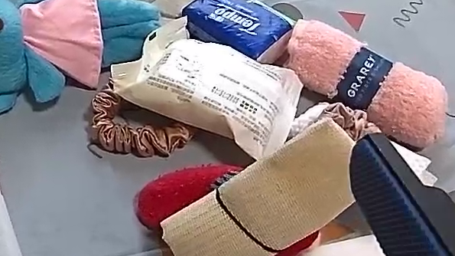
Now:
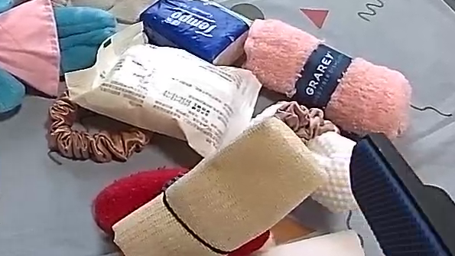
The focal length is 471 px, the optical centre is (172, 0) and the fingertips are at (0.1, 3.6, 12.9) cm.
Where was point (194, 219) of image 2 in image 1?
[249, 217]
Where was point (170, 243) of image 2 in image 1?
[220, 241]
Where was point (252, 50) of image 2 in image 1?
[296, 50]
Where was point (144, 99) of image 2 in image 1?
[193, 94]
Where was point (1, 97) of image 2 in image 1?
[40, 87]
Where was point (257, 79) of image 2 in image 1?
[299, 79]
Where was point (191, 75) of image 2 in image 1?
[238, 72]
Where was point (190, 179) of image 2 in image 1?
[247, 177]
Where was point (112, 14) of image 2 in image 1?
[155, 7]
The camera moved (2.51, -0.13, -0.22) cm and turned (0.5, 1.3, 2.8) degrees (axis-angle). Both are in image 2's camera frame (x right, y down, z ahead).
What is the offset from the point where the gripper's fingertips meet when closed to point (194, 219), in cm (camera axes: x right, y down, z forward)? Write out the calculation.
Match in image 1: (249, 217)
Lens distortion: too large to triangulate
Estimated depth ≈ 20.0 cm
Right of the camera ≈ 1.0 cm
Down from the camera ≈ 10.1 cm
Offset = (right, down, depth) − fingertips = (1.0, 10.1, 20.0) − (0.1, 3.6, 12.9) = (0.9, 6.5, 7.1) cm
Would the fingertips close on that exact spot? no
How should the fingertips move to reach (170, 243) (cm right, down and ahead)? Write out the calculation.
Match in image 1: (220, 241)
Lens distortion: too large to triangulate
Estimated depth ≈ 20.2 cm
Right of the camera ≈ -0.1 cm
Down from the camera ≈ 11.5 cm
Offset = (right, down, depth) − fingertips = (-0.1, 11.5, 20.2) − (0.1, 3.6, 12.9) = (-0.2, 7.9, 7.3) cm
Would the fingertips close on that exact spot? no
